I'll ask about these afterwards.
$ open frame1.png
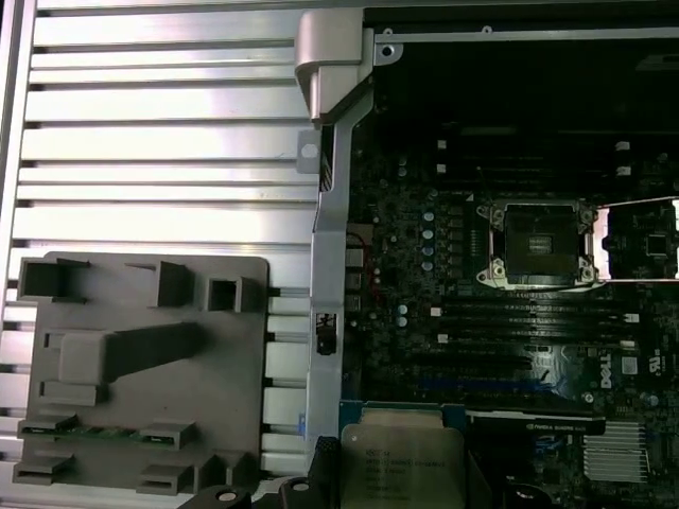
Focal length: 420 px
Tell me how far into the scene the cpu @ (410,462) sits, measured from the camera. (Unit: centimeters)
14.1 centimeters
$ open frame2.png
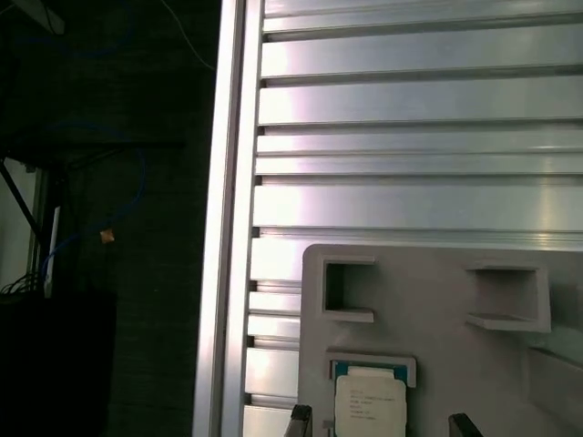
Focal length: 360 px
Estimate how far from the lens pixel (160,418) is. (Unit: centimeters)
114.3 centimeters
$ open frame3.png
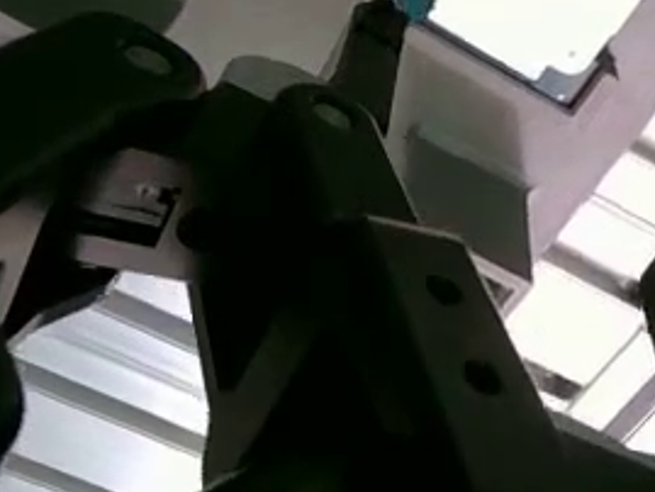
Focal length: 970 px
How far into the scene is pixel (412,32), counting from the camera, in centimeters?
20.6 centimeters
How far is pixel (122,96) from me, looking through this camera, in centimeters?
10.5 centimeters
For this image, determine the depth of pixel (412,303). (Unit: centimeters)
8.7 centimeters
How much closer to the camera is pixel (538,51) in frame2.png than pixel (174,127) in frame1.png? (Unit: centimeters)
11.9 centimeters
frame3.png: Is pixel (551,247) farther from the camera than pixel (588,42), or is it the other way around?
pixel (551,247)
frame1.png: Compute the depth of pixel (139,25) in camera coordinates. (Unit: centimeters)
38.3 centimeters
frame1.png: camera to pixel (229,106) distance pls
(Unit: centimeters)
37.5 centimeters
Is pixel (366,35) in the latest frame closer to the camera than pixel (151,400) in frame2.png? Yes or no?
yes
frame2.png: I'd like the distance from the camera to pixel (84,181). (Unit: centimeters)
119.3 centimeters
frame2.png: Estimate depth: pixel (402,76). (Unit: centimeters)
26.2 centimeters
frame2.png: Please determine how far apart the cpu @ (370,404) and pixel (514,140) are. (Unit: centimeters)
21.0 centimeters
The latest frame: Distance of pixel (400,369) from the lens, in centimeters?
8.3 centimeters
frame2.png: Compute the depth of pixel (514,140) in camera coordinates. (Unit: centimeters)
25.7 centimeters
